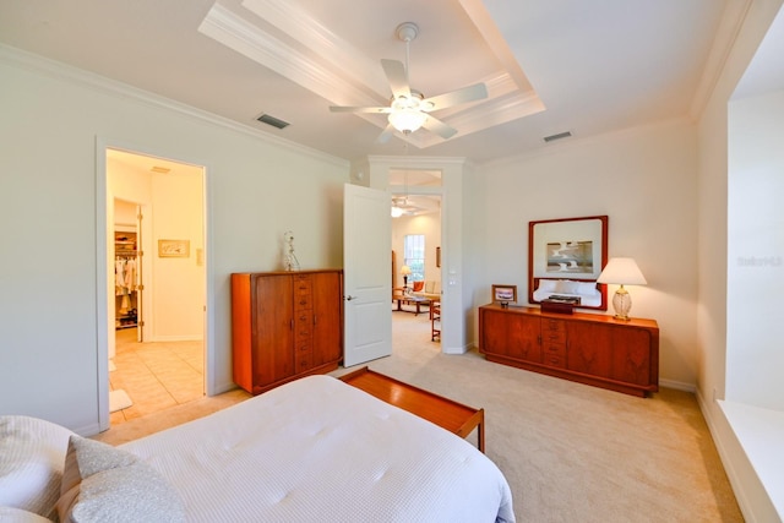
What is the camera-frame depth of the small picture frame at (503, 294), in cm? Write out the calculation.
Opposite edges: (492, 295), (517, 295)
True size across the line of sight: about 33.5 cm
Size in the image = 517 - 492 = 25 px
Focal length: about 310 px
Distance = focal length * true size / size in the image = 310 * 33.5 / 25 = 415.4 cm
